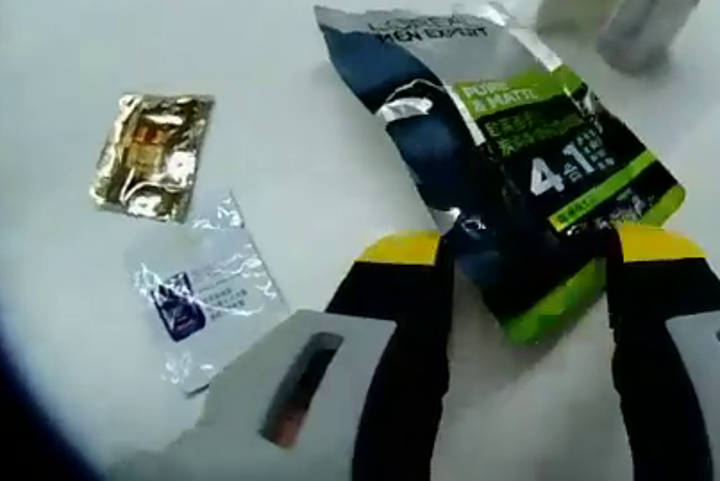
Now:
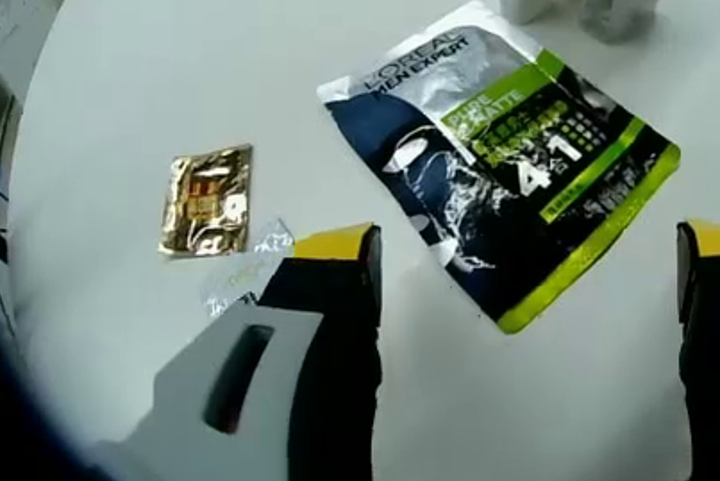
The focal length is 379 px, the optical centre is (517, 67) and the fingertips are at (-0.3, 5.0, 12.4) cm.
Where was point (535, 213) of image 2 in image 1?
[545, 216]
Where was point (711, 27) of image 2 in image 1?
out of view
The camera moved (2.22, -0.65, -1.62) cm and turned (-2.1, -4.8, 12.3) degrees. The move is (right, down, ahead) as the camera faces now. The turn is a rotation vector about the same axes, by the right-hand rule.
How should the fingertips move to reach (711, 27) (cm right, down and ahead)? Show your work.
Match in image 1: out of view, so can't triangulate
Depth by eye ≈ 25.0 cm
Right of the camera ≈ 14.2 cm
Down from the camera ≈ -2.9 cm
From the fingertips = (right, down, depth) − fingertips = (14.2, -2.9, 25.0) − (-0.3, 5.0, 12.4) = (14.5, -7.9, 12.6) cm
Between the fingers? no
